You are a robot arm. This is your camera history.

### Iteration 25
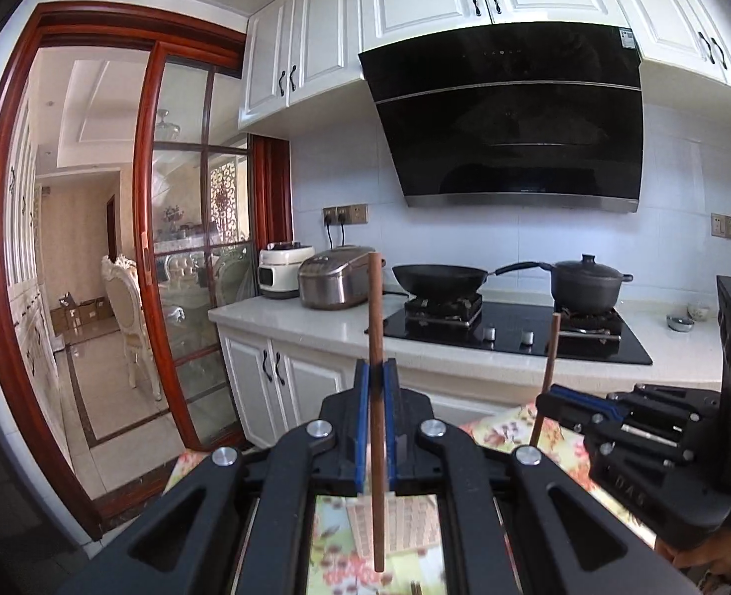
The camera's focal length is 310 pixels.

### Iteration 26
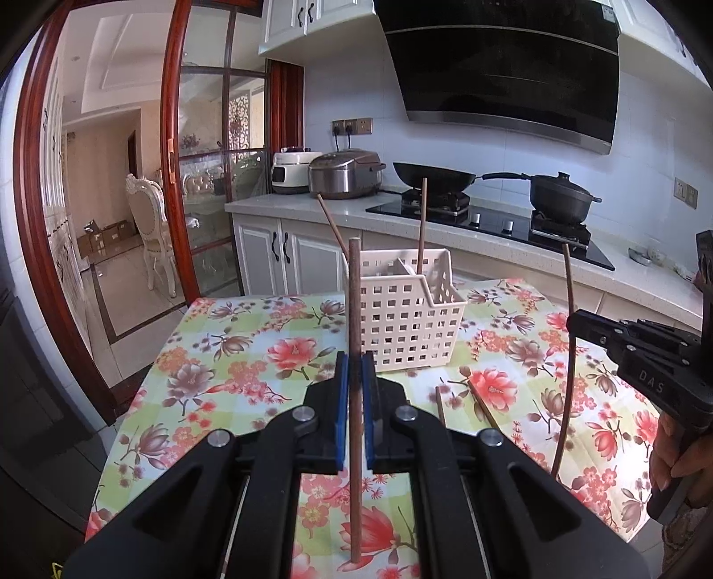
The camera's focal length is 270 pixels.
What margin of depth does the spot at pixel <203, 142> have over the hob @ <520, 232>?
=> 402mm.
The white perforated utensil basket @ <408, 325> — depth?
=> 327mm.
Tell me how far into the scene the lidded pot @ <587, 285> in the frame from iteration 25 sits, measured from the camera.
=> 649mm.
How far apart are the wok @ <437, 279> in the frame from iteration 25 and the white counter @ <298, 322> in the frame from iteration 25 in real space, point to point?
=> 494mm.
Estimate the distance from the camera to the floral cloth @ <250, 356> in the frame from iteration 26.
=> 390mm.
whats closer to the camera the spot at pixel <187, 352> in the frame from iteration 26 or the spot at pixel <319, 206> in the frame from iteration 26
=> The spot at pixel <187, 352> in the frame from iteration 26.
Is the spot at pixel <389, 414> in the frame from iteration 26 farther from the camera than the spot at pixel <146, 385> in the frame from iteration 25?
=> No.
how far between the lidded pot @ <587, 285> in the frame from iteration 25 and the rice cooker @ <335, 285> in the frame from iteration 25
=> 829mm.
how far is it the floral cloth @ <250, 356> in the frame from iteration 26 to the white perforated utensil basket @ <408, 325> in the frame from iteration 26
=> 240mm.
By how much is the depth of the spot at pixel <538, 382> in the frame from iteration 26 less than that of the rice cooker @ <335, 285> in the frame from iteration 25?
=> 789mm.
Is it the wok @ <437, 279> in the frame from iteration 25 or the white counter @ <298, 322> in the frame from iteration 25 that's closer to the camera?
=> The wok.
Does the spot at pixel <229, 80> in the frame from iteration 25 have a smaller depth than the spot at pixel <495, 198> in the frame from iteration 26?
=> No.
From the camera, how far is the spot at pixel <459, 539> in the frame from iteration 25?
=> 44mm.
